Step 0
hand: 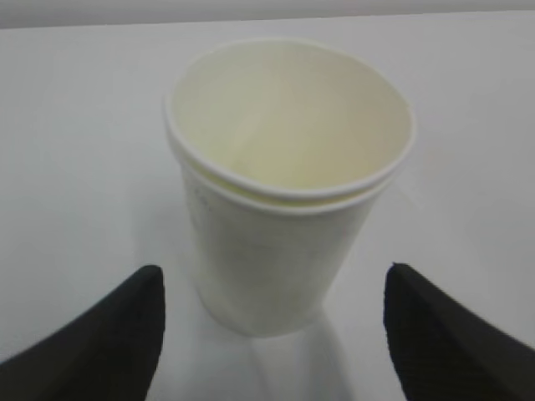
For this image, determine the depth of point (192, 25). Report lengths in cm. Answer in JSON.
{"value_cm": 34.6}
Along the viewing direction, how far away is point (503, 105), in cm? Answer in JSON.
{"value_cm": 30.1}
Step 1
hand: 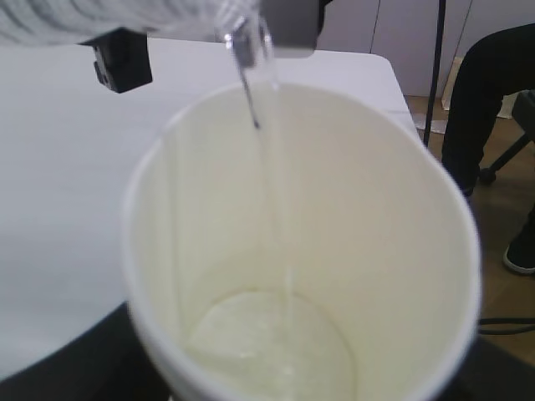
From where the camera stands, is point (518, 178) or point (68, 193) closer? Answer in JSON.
{"value": "point (68, 193)"}
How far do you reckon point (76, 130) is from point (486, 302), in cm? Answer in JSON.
{"value_cm": 117.7}
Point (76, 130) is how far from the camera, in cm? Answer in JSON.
{"value_cm": 36.7}
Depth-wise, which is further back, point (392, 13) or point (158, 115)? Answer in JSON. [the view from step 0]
{"value": "point (392, 13)"}
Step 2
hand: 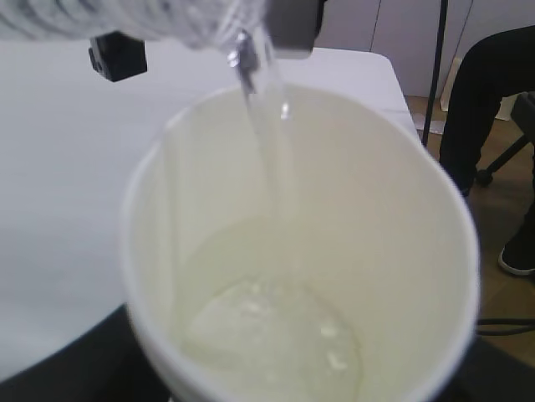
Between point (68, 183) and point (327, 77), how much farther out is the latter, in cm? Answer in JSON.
{"value_cm": 17.7}
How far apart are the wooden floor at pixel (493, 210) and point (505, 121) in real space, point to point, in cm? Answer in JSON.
{"value_cm": 70.9}
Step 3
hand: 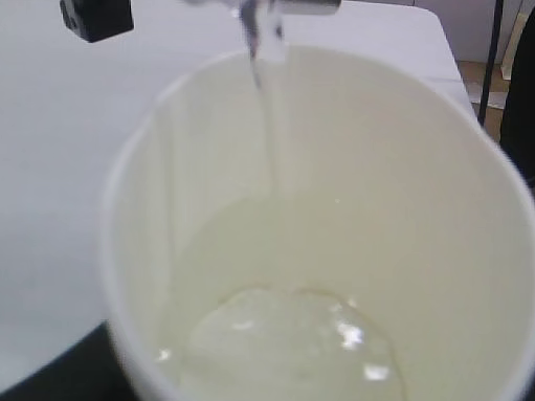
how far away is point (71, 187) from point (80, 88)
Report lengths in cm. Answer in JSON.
{"value_cm": 11.6}
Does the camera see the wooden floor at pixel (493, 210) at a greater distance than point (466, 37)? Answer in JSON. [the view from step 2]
{"value": false}
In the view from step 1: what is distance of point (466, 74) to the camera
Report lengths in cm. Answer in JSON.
{"value_cm": 117.5}
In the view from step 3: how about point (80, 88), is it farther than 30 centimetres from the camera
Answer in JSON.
{"value": true}
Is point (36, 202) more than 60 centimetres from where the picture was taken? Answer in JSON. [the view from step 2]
{"value": false}
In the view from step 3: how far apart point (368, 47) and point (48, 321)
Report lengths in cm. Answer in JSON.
{"value_cm": 34.4}
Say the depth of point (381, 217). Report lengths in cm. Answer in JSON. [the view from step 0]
{"value_cm": 20.4}
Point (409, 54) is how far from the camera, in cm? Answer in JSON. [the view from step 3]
{"value_cm": 44.0}
